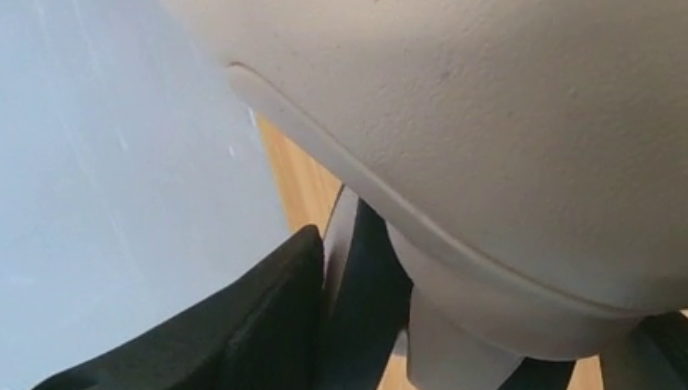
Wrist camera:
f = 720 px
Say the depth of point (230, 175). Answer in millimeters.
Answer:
453 mm.
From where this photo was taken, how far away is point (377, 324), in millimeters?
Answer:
114 mm.
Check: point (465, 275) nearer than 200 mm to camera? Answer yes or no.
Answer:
Yes.
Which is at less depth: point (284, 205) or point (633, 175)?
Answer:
Point (633, 175).
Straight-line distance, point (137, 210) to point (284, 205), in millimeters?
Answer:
94 mm.
